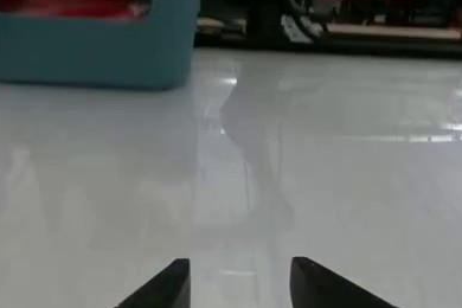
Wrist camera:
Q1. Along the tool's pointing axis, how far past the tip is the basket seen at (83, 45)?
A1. 31.3 cm in the pointing direction.

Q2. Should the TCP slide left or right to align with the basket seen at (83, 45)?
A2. Looks like left.

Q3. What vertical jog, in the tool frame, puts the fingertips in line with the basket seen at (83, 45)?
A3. The gripper should go 7.2 cm up.

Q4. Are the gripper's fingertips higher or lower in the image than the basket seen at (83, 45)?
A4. The gripper's fingertips are lower in the image.

